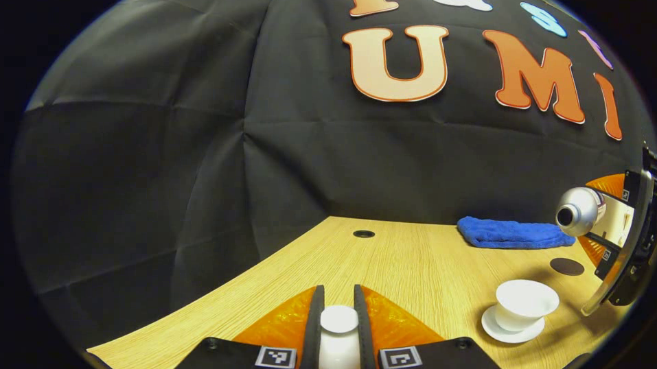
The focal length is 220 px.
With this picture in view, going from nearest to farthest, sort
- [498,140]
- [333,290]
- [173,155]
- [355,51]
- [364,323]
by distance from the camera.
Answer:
[364,323]
[333,290]
[173,155]
[498,140]
[355,51]

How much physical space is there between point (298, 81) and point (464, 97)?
1.684 feet

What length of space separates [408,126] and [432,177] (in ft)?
0.60

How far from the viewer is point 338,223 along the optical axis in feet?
2.21

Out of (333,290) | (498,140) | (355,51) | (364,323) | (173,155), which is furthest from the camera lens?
(355,51)

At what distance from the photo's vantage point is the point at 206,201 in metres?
0.53

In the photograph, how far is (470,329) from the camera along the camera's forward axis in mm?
165

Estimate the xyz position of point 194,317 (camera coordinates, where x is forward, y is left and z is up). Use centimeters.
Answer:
(17.4, 15.8, -17.1)

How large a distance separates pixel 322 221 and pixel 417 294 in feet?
1.59

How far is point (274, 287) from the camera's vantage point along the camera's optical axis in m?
0.28

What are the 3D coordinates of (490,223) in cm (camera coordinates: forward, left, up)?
(51.1, -47.7, -12.1)

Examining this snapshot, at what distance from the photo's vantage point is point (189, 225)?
0.47 meters

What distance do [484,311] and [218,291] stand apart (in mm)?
374

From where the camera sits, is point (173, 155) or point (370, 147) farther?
point (370, 147)

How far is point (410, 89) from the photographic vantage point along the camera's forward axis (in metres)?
0.56

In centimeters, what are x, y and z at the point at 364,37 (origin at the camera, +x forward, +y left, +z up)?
(55.3, -11.1, 54.3)

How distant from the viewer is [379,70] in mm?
571

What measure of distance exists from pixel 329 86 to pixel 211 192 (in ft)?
1.63

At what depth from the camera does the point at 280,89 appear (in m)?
0.65

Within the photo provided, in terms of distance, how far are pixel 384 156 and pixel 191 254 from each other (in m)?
0.62

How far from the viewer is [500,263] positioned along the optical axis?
12.77 inches

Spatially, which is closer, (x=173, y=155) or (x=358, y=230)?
(x=173, y=155)
